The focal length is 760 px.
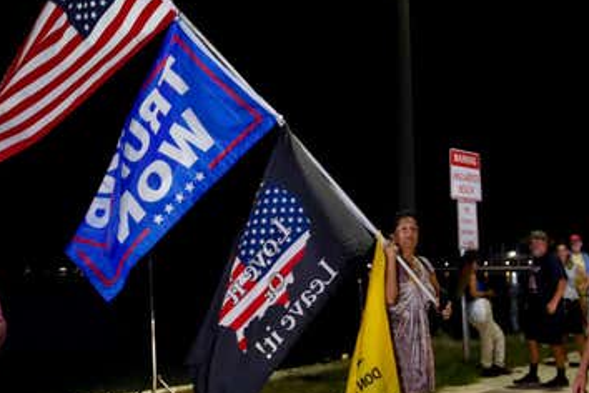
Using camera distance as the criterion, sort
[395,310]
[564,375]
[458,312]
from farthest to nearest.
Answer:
[458,312] > [564,375] > [395,310]

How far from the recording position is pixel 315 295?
4.39 metres

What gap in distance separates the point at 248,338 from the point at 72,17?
224 centimetres

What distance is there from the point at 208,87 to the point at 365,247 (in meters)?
1.32

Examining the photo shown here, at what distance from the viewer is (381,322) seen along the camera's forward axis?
475 cm

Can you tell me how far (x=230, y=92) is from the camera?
4.53 metres

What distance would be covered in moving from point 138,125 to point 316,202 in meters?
1.16

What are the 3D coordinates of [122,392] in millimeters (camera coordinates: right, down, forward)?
(-2333, 2647, 10179)

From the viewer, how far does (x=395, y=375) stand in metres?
4.67

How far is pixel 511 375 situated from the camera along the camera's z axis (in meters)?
10.2

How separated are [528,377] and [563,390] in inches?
27.7

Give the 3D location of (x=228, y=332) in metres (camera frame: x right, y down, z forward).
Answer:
(-0.38, 0.78, 4.36)

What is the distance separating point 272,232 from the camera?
14.9ft

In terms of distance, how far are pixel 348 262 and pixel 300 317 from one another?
43cm

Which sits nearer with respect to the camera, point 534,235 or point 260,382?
point 260,382

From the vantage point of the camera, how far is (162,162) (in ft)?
14.9

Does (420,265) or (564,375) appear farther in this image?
(564,375)

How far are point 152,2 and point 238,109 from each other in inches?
32.5

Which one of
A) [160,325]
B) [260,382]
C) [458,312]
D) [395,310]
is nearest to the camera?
[260,382]

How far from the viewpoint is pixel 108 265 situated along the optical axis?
178 inches

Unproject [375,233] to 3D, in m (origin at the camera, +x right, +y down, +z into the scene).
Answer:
(0.49, 0.23, 4.61)

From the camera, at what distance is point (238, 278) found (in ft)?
14.7

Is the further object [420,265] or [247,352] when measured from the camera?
[420,265]
